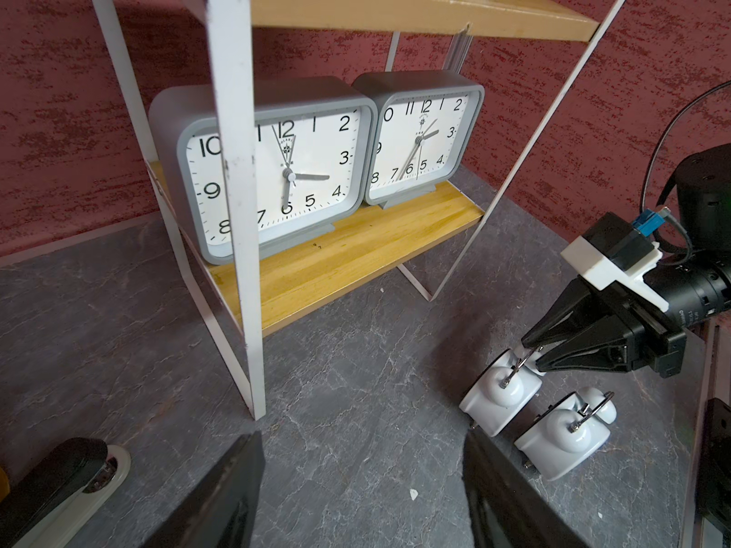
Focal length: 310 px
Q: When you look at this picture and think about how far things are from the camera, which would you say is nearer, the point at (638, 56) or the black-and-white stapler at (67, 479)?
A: The black-and-white stapler at (67, 479) is in front.
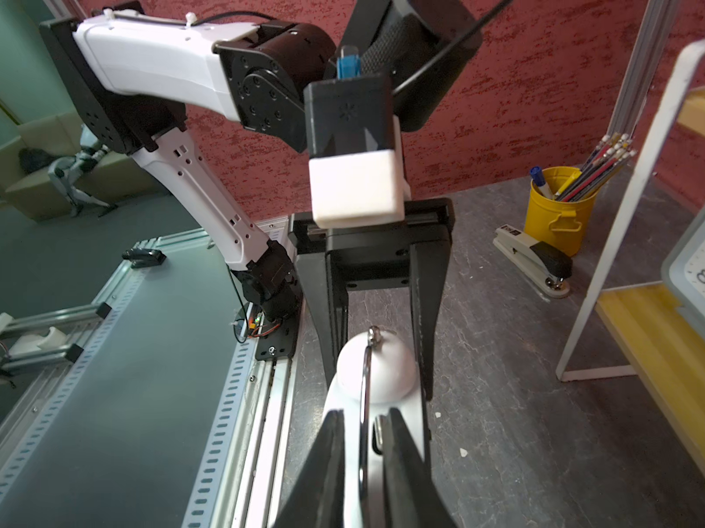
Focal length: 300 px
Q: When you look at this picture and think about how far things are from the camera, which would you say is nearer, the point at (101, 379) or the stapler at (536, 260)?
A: The stapler at (536, 260) is in front.
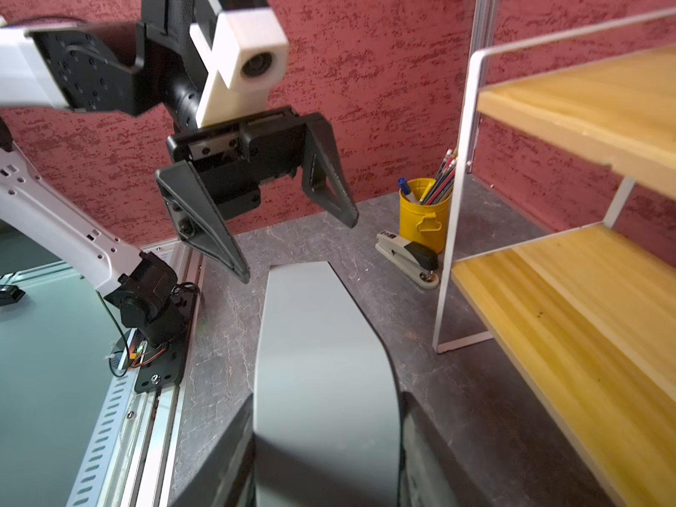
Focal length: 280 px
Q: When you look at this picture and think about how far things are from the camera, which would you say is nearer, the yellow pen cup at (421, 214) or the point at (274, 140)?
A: The point at (274, 140) is in front.
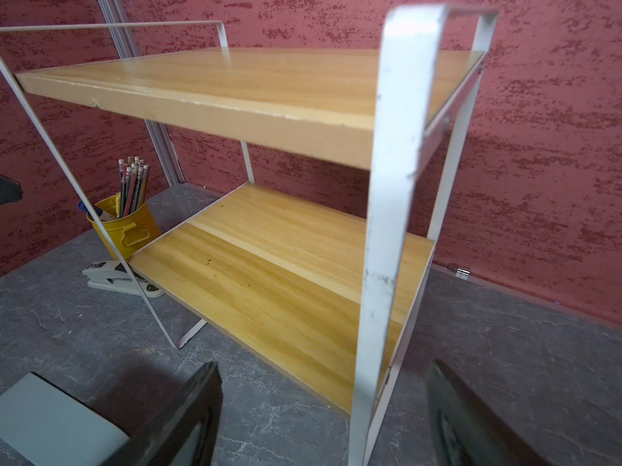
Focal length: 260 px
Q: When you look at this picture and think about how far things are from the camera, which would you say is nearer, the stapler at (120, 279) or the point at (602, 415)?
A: The point at (602, 415) is in front.
